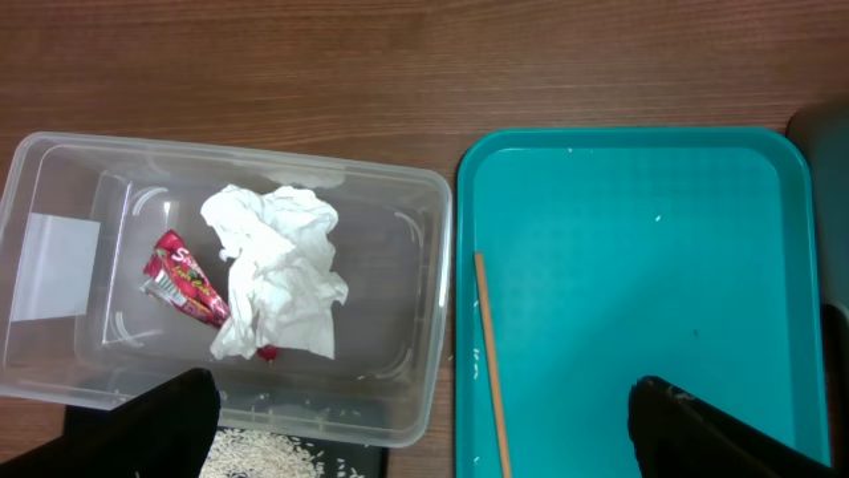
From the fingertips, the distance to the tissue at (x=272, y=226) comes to 0.287 metres.
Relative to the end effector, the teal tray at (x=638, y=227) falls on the right.
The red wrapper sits 0.328 metres from the gripper's fingertips.
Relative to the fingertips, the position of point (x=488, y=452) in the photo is lower.
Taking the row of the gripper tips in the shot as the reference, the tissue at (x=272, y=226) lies above it.
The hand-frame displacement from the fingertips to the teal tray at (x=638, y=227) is 0.190 metres right, 0.087 metres down and 0.279 metres forward.
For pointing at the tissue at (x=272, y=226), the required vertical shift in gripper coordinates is down.
